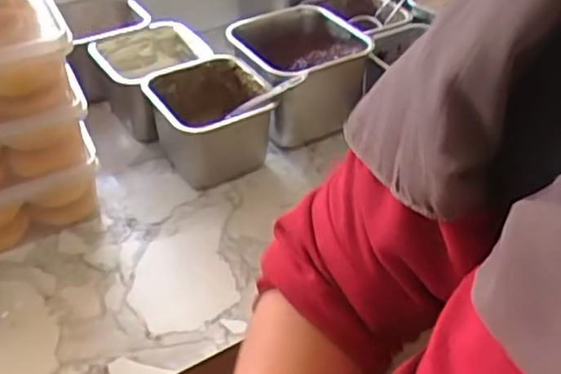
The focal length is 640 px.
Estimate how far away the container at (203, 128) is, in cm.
69.8
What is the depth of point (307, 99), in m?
0.688
